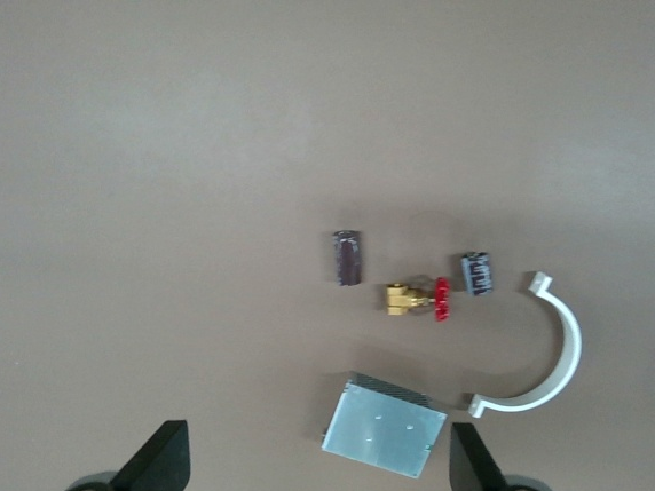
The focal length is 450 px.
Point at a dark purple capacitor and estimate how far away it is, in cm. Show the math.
Pixel: (347, 240)
Edge pixels: (346, 230), (349, 285)
Size in pixels = √((349 − 346)² + (285 − 230)²) = 55 px
Actual size ≈ 6.4 cm
Depth = focal length × actual size ÷ size in pixels = 450 × 6.4 ÷ 55 = 52.4 cm
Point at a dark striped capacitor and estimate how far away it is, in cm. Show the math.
Pixel: (476, 269)
Edge pixels: (474, 252), (479, 295)
Size in pixels = √((479 − 474)² + (295 − 252)²) = 43 px
Actual size ≈ 5.0 cm
Depth = focal length × actual size ÷ size in pixels = 450 × 5.0 ÷ 43 = 52.3 cm
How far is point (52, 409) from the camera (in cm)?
58.2
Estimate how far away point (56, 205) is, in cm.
52.2
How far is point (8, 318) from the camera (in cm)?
55.3
